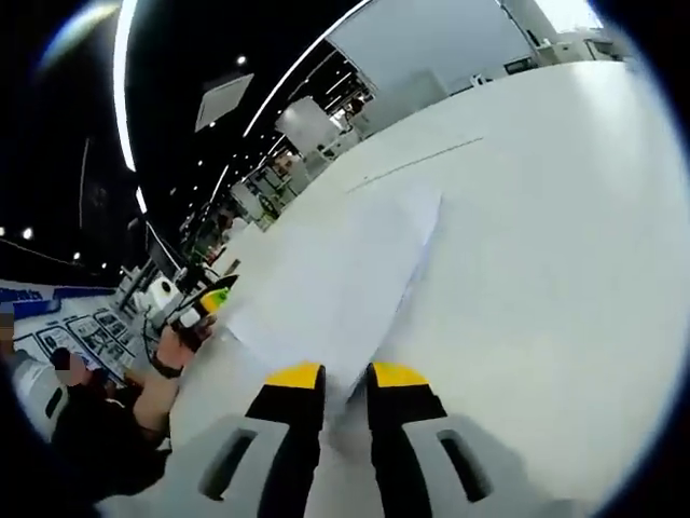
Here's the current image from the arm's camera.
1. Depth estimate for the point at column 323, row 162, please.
The depth is 340.4 centimetres.
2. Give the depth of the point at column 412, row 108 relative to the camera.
80.7 centimetres or so.
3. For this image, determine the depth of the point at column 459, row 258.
The point at column 459, row 258 sits about 10.1 centimetres away.
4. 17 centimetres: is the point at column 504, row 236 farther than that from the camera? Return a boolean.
False
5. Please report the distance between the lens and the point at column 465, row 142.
I'd say 19.5 centimetres.
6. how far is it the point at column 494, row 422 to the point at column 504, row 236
Close to 8.1 centimetres.
